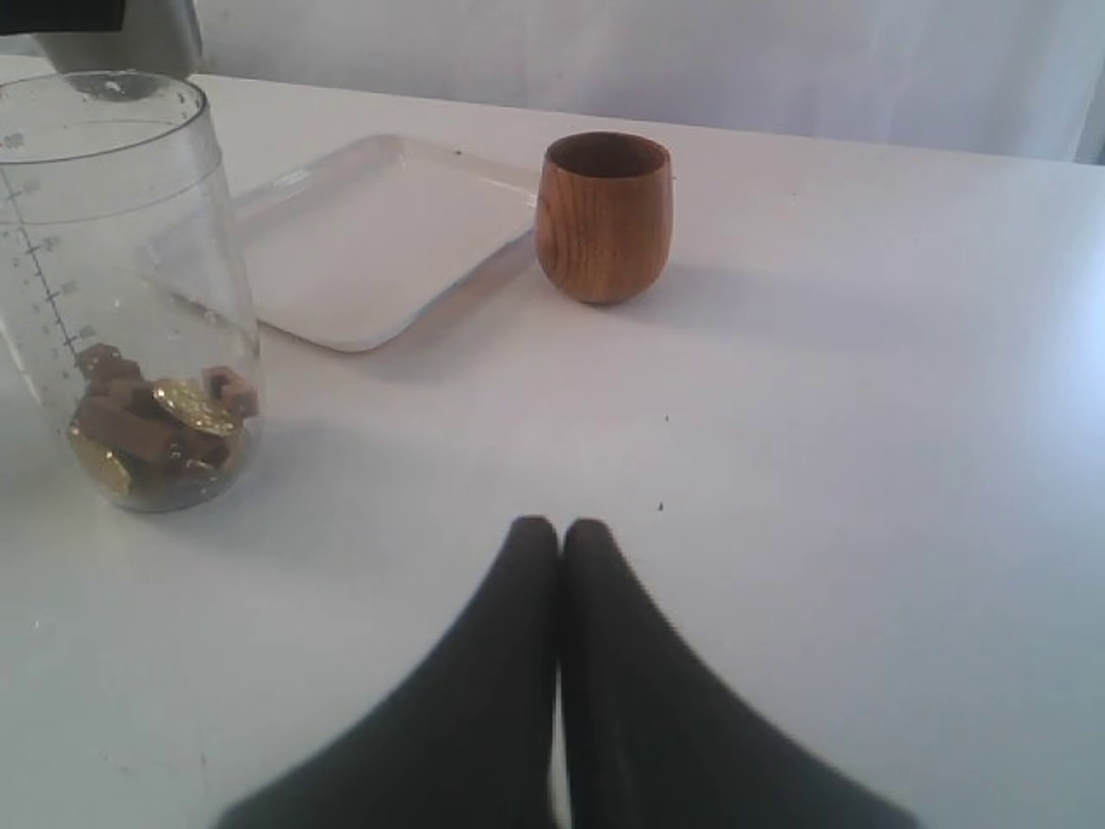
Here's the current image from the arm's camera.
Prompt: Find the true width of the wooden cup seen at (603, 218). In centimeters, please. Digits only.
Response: 7.3

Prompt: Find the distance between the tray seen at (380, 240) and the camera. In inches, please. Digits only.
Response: 20.7

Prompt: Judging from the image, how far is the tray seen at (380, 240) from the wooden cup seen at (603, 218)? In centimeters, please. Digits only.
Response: 16.1

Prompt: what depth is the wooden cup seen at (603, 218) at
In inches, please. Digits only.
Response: 17.1

